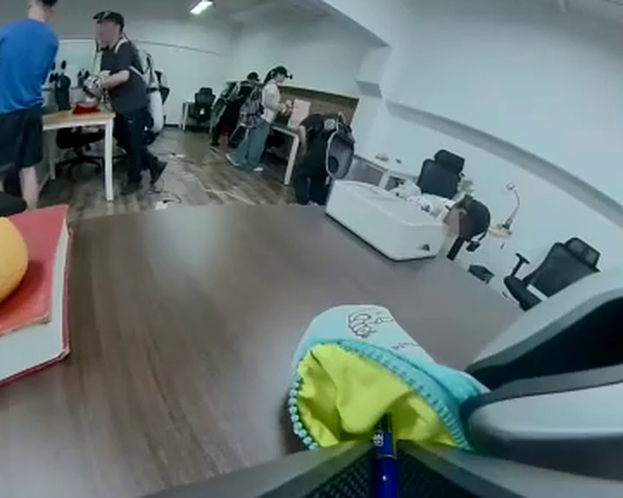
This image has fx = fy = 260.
Question: For my depth test, please say which of pixel [528, 448] and the blue pen is the farther object. Reply in plain English. (Use unknown if it's out of view.)
Answer: That would be the blue pen.

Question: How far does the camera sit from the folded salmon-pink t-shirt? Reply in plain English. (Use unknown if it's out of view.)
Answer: unknown

